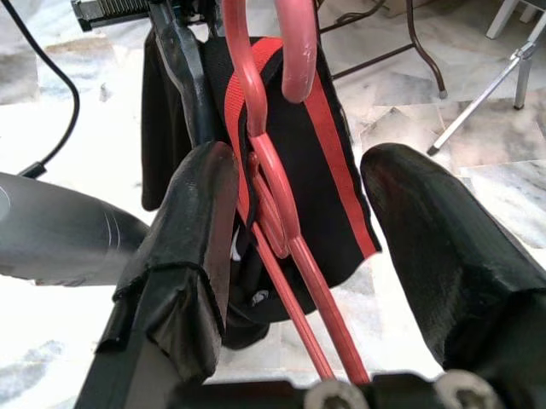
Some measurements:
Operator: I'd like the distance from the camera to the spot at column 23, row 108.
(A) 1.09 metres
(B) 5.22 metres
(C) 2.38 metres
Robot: (A)
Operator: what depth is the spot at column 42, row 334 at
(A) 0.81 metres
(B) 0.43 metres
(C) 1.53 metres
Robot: (A)
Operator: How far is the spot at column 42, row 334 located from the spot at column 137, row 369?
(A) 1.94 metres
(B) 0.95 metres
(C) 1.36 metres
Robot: (B)
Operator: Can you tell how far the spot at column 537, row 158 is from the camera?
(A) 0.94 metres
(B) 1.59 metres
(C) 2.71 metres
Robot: (A)
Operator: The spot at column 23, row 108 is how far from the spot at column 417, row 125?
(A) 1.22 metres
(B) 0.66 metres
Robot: (A)
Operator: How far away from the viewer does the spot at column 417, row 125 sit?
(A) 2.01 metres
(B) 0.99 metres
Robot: (B)
